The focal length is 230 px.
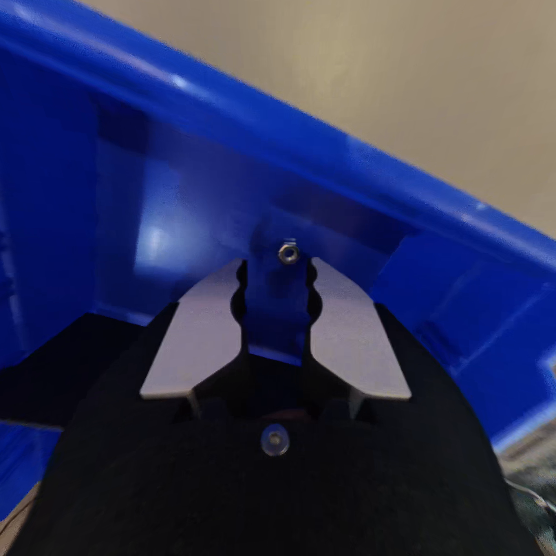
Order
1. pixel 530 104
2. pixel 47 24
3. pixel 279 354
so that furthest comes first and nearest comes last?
pixel 279 354 → pixel 530 104 → pixel 47 24

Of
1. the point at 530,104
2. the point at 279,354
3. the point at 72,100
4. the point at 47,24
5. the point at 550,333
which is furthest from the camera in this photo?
the point at 279,354

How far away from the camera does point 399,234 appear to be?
0.151 meters

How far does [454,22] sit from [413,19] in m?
0.020

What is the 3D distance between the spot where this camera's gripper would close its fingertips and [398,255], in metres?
0.080

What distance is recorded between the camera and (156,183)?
0.451 ft

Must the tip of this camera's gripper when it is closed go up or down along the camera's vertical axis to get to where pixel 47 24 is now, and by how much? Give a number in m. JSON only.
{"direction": "up", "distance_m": 0.032}

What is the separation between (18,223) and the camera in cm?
10.2

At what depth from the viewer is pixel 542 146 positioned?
13.3 centimetres

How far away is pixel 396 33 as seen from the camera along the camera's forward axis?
0.111m

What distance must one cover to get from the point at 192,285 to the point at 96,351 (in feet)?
0.227

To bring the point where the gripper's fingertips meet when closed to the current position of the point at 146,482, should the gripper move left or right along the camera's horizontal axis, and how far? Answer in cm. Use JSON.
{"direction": "left", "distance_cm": 2.4}

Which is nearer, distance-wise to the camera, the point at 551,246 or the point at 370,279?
the point at 551,246

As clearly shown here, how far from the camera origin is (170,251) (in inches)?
6.14

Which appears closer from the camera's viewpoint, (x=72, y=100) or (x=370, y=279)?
(x=72, y=100)

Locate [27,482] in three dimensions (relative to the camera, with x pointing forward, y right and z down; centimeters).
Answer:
(17.4, -18.7, 15.2)

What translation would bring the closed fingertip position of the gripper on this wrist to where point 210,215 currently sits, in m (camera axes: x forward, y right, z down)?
(0.003, -0.042, -0.030)

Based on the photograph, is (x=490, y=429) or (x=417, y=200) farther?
(x=490, y=429)

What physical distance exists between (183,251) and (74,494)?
0.129m

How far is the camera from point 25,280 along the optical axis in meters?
0.114

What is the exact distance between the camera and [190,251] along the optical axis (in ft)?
0.513

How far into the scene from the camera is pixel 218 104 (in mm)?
44

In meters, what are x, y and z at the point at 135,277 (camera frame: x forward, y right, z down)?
(0.164, -0.100, 0.000)

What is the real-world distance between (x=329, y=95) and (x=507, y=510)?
6.29 inches

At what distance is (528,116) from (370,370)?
0.169 m

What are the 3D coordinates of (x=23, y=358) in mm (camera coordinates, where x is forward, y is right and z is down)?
(127, -139, 44)

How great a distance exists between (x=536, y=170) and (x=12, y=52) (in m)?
0.245
